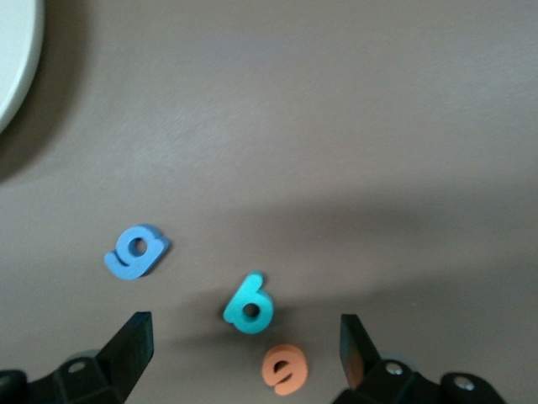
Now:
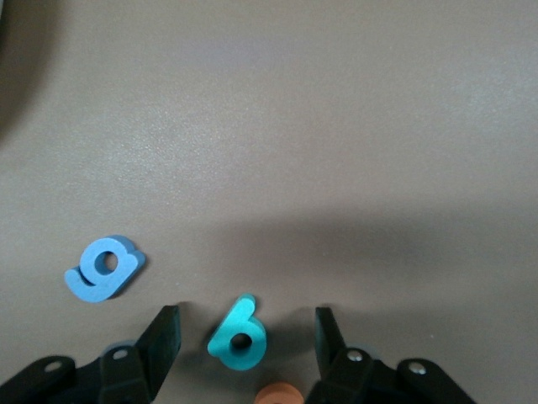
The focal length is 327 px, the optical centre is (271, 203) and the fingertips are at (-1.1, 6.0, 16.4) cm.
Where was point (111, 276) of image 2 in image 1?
[142, 258]
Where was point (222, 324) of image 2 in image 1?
[234, 296]
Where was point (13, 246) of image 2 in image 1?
[61, 234]
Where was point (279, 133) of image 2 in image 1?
[280, 132]
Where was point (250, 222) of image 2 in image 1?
[257, 210]
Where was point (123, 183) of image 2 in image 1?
[147, 179]
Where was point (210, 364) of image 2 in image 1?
[226, 329]
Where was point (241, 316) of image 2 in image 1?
[250, 290]
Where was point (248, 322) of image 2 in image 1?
[256, 294]
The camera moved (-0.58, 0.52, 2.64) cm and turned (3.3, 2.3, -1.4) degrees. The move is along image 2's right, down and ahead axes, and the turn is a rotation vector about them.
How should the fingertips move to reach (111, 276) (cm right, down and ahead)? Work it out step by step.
In image 1: (142, 258)
Lens distortion: small, but there's too little parallax to triangulate reliably
Depth by eye ~ 15.2 cm
Right of the camera = (x - centre x) * depth / focal length = (111 - 271) * 15.2 / 327 = -7.4 cm
Down from the camera = (y - centre y) * depth / focal length = (276 - 203) * 15.2 / 327 = 3.4 cm
From the fingertips = (right, down, depth) - fingertips = (-7.4, 3.4, 15.2) - (-1.1, 6.0, 16.4) = (-6.3, -2.6, -1.2) cm
If I closed now, would that point be between the fingertips? no
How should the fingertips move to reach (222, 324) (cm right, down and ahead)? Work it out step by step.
In image 1: (234, 296)
Lens distortion: small
Corrected for the turn = (234, 296) rotated by (-3.3, -2.3, 1.4) degrees = (217, 316)
Parallax in y = 316 - 324 = -8 px, too small to triangulate
Depth by eye ~ 15.1 cm
Right of the camera = (x - centre x) * depth / focal length = (222 - 271) * 15.1 / 327 = -2.3 cm
Down from the camera = (y - centre y) * depth / focal length = (324 - 203) * 15.1 / 327 = 5.6 cm
From the fingertips = (right, down, depth) - fingertips = (-2.3, 5.6, 15.1) - (-1.1, 6.0, 16.4) = (-1.2, -0.4, -1.3) cm
If I closed now, would that point be between the fingertips? yes
